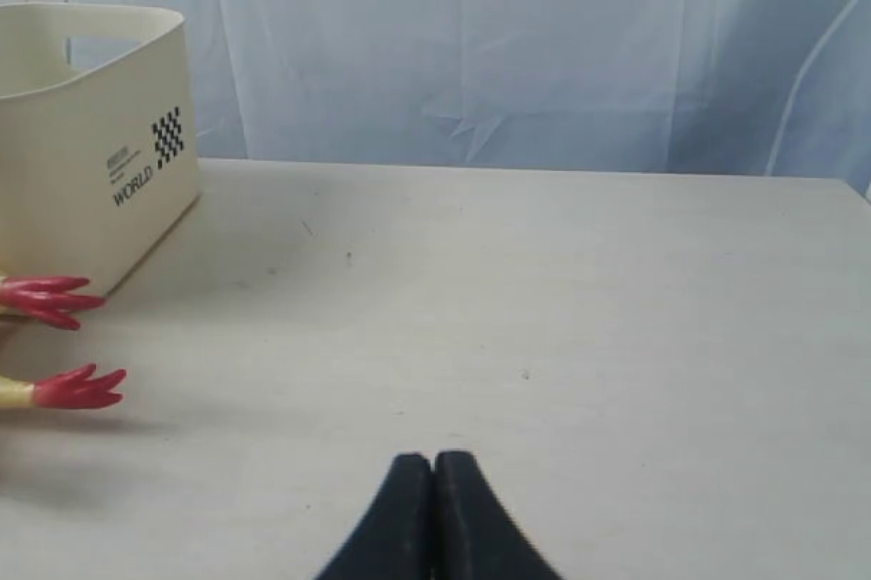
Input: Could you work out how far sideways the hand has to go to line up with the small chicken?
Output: left: 0.181 meters
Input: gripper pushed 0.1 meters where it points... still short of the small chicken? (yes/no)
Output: yes
